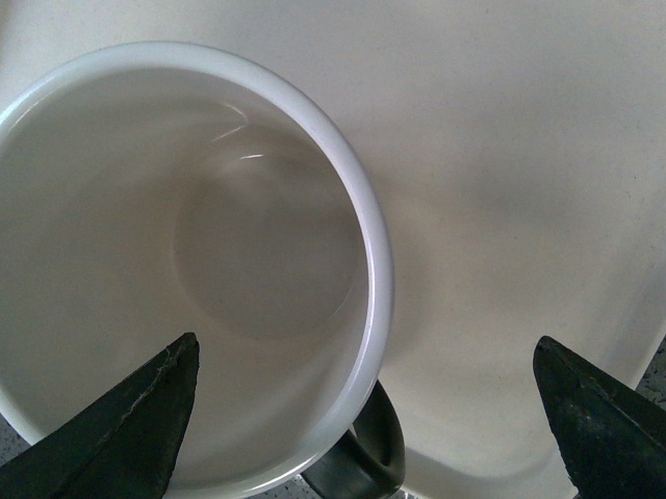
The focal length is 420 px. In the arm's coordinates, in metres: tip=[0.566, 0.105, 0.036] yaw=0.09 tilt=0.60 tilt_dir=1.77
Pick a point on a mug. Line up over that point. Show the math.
Mug: pixel (181, 194)
Going straight down, the gripper lands at: (365, 347)
Error right in the image ≈ -0.074 m
Error up in the image ≈ 0.050 m
Image right, in the arm's axes = (cos(yaw), sin(yaw)) = (cos(0.09), sin(0.09)) = (0.996, 0.090)
Image up, in the arm's axes = (-sin(yaw), cos(yaw)) = (-0.090, 0.996)
Move = error right × image right + error up × image up = -0.074 × (0.996, 0.090) + 0.050 × (-0.090, 0.996) = (-0.078, 0.043) m
New position = tip + move = (0.566, 0.105) + (-0.078, 0.043) = (0.488, 0.148) m
Length of the move = √((-0.078)² + 0.043²) = 0.089 m
Lined up before moving (within 0.02 m)? 0.089 ≥ 0.02, so no
